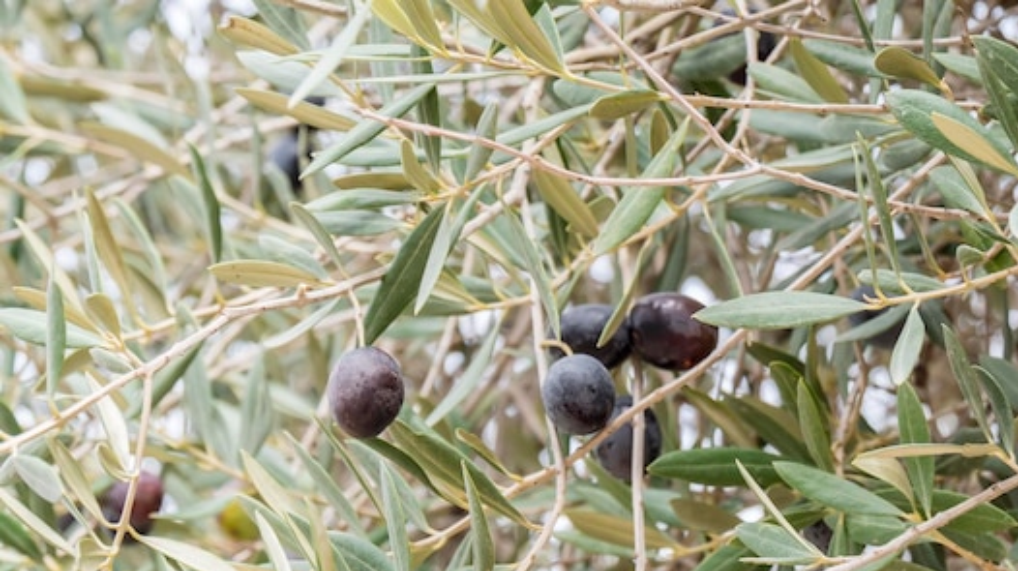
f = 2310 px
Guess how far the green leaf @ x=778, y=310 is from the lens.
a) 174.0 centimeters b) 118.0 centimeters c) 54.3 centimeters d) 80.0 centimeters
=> c
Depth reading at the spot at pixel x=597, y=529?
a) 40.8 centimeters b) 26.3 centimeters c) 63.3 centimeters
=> c
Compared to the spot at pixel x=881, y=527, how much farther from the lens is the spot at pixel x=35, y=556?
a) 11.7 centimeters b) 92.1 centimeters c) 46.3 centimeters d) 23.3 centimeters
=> a
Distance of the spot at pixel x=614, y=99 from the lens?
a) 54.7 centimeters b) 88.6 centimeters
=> a
